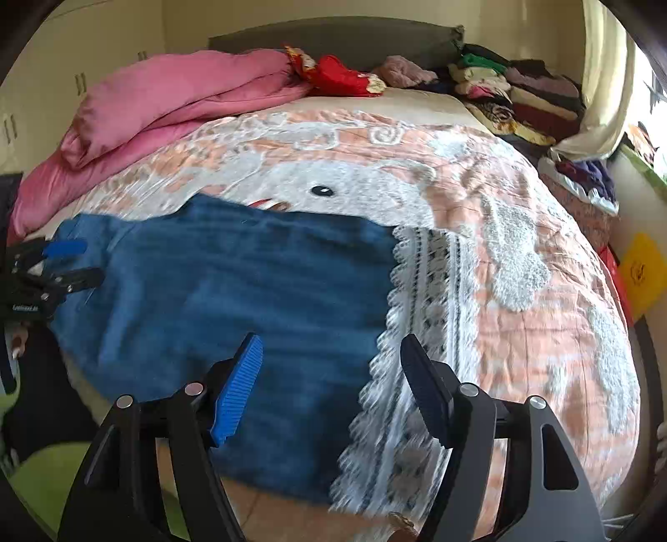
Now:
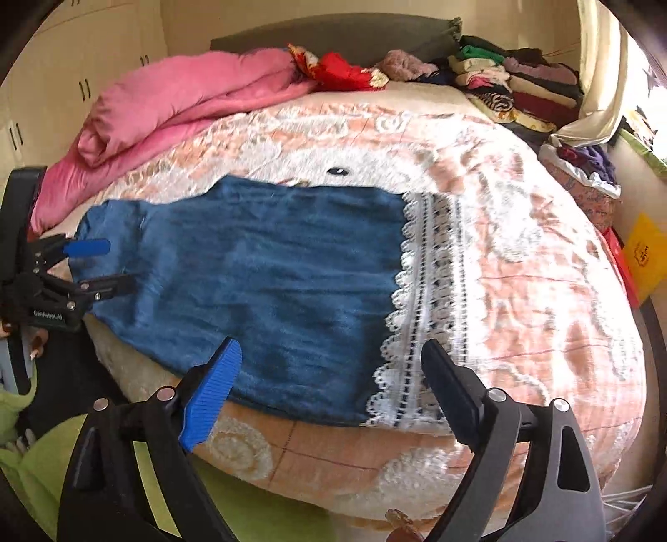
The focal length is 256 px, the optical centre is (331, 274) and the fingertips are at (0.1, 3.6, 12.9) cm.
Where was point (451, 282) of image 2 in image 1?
[443, 349]
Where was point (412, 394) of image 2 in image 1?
[382, 481]
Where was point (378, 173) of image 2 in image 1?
[367, 195]
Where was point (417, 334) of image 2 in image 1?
[394, 413]
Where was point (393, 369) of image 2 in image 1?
[362, 452]
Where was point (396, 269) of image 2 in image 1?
[379, 328]
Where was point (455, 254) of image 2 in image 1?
[450, 311]
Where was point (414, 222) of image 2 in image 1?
[404, 265]
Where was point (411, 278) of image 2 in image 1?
[395, 340]
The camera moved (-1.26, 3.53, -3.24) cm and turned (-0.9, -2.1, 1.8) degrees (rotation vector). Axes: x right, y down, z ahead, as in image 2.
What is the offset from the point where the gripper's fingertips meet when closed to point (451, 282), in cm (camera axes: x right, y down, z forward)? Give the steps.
Same point in image 1: (443, 349)
Lens distortion: too large to triangulate
Depth ≈ 17.1 cm
Right of the camera ≈ 8.7 cm
Down from the camera ≈ 0.6 cm
From the fingertips = (right, down, depth) - fingertips = (8.7, 0.6, 17.1) - (0.1, 3.6, 12.9) = (8.6, -3.0, 4.2) cm
Between the fingers? no
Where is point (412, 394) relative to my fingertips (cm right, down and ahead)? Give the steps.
Same point in image 1: (382, 481)
Lens distortion: too large to triangulate
Depth ≈ 12.9 cm
Right of the camera ≈ 4.6 cm
Down from the camera ≈ 6.8 cm
From the fingertips = (right, down, depth) - fingertips = (4.6, 6.8, 12.9) - (0.1, 3.6, 12.9) = (4.5, 3.2, 0.0) cm
Between the fingers? no
